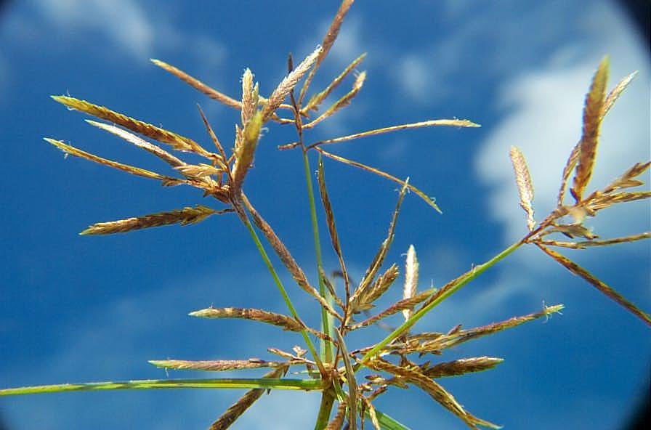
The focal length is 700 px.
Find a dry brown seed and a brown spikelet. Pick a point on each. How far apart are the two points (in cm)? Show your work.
Dry brown seed: at (131, 123), depth ≈ 5.8 cm
Brown spikelet: at (400, 128), depth ≈ 7.2 cm
Difference in the image plane ≈ 2.4 cm
Depth difference = 7.2 - 5.8 = 1.4 cm
Distance = √(difference in the image plane² + depth difference²) = √(2.4² + 1.4²) = 2.8 cm
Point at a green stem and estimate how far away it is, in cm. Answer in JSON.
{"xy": [319, 261], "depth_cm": 6.8}
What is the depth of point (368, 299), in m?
0.060
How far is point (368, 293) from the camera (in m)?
0.060
